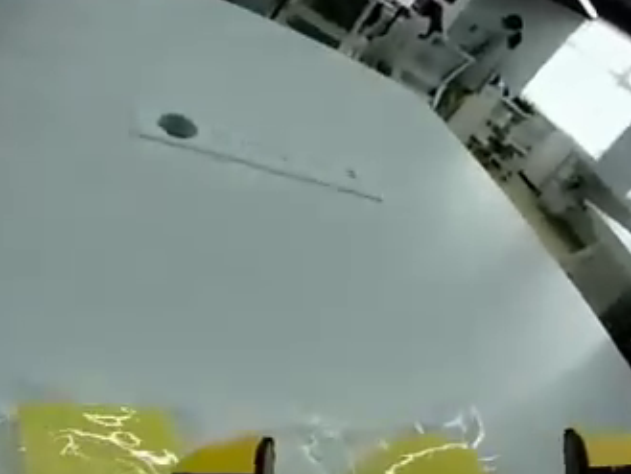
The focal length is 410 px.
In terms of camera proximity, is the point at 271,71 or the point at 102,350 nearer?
the point at 102,350

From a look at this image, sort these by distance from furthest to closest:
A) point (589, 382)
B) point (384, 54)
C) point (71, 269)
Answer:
1. point (384, 54)
2. point (589, 382)
3. point (71, 269)

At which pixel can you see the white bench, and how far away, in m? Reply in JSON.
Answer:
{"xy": [183, 250], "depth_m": 0.272}

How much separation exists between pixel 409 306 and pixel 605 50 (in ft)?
18.693

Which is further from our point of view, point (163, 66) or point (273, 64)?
point (273, 64)

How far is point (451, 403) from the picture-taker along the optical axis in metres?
0.286

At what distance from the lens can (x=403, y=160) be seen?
616 mm

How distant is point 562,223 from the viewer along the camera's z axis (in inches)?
166.30

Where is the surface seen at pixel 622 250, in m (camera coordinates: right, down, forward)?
(1.489, 0.058, 1.576)

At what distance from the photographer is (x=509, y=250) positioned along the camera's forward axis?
23.04 inches

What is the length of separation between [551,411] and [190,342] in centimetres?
34.7

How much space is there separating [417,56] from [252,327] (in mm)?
2926

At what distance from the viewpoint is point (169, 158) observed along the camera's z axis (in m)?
0.331

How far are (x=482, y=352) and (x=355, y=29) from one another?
2297 mm

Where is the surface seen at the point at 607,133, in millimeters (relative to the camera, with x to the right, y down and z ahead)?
(3466, -1339, 3898)

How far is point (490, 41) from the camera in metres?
2.940

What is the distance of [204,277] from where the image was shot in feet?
0.870

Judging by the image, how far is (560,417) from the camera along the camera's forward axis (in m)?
0.333
